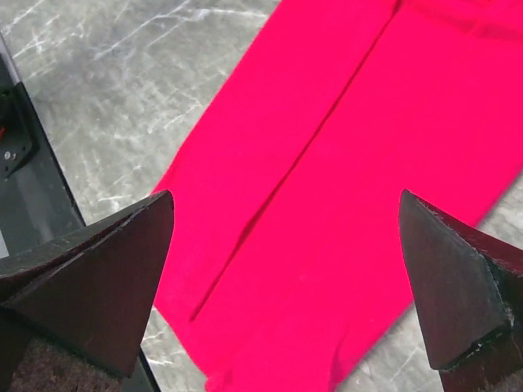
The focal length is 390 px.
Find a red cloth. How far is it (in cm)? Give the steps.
Position in the image: (431, 42)
Edges: (252, 45), (488, 208)
Span in pixels = sqrt((488 - 252)^2 + (208 - 45)^2) = 287 px
Physical span ≈ 25.5 cm
Distance = focal length * physical span / span in pixels = 390 * 25.5 / 287 = 34.7 cm
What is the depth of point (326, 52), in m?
0.352
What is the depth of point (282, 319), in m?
0.332
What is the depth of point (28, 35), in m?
0.559
